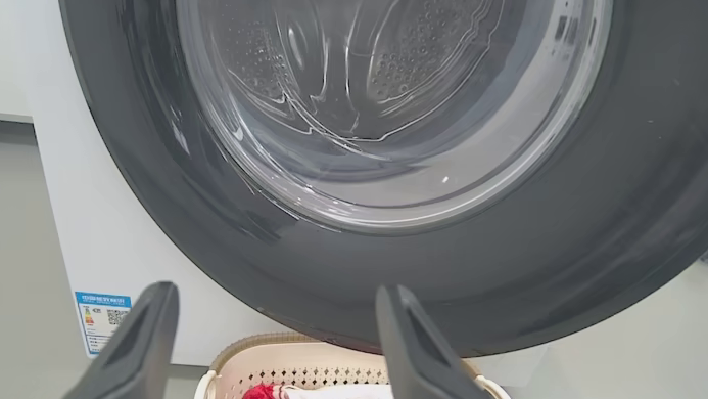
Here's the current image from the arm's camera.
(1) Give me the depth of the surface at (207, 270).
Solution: 45.5 cm
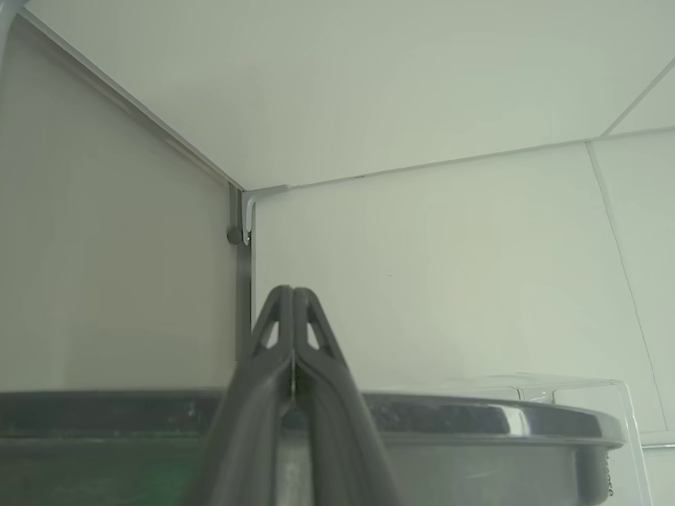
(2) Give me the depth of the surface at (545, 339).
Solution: 91.1 cm
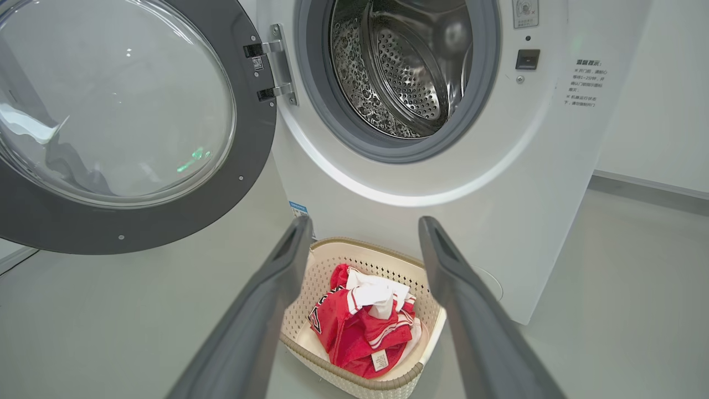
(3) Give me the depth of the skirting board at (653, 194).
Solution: 76.4 cm
